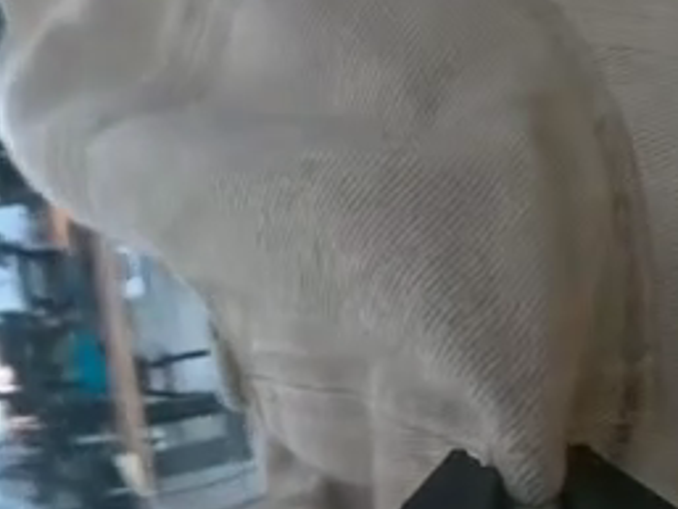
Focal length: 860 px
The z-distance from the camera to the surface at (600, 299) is 99 millimetres.
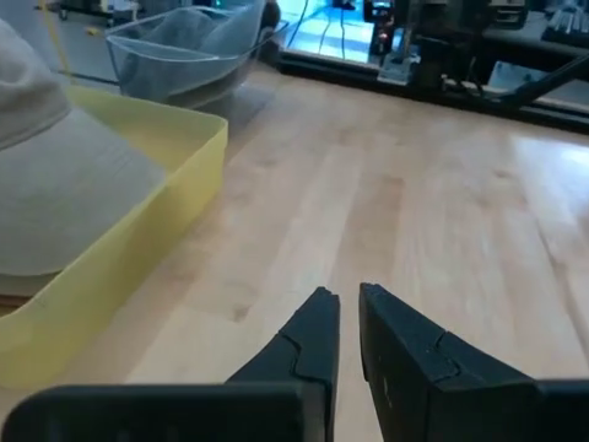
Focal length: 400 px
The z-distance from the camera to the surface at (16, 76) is 228 millimetres.
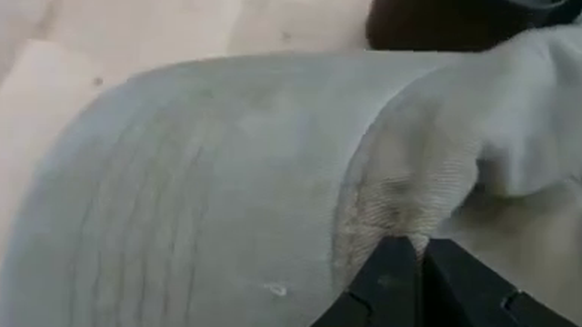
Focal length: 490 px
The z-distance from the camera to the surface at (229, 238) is 130 millimetres.
